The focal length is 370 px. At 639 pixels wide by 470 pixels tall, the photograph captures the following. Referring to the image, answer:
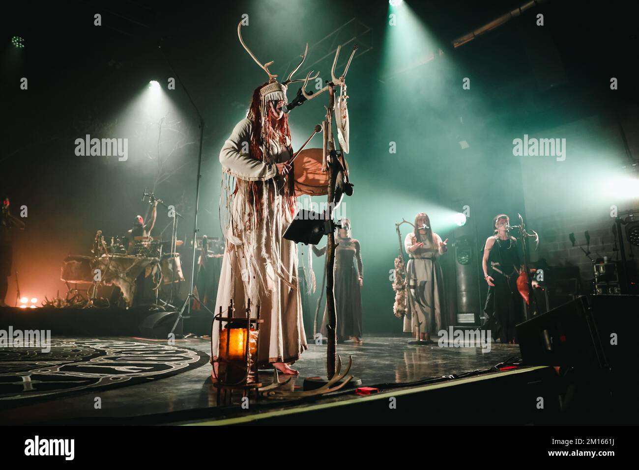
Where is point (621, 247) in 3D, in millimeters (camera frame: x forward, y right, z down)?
(6305, 5104, 208)

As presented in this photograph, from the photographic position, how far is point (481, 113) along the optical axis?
8.49 metres

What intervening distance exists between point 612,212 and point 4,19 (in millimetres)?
11867

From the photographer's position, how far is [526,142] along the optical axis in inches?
326

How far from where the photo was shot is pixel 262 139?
2.45 m

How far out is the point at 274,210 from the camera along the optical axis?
2.38 meters

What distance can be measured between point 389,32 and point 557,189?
4.73 meters

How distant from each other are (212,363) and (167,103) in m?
8.36

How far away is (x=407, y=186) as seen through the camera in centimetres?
948

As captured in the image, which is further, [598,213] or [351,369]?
[598,213]

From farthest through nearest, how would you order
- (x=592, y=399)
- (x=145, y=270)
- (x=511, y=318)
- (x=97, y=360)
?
1. (x=145, y=270)
2. (x=511, y=318)
3. (x=97, y=360)
4. (x=592, y=399)

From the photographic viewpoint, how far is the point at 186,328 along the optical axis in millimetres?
5809

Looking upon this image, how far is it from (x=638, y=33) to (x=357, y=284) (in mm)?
6652

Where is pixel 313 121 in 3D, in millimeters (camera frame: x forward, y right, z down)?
(9219, -140, -2810)

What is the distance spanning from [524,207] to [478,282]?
191 cm

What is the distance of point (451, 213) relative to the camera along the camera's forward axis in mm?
9172

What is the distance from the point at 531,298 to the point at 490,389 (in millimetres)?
3599

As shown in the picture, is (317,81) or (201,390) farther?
(317,81)

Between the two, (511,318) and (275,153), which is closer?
(275,153)

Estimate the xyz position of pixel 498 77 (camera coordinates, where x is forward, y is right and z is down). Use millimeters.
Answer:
(8117, 3904, -3428)

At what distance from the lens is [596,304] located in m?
2.32

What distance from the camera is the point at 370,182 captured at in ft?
31.0

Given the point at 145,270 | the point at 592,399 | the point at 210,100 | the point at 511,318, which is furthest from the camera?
the point at 210,100
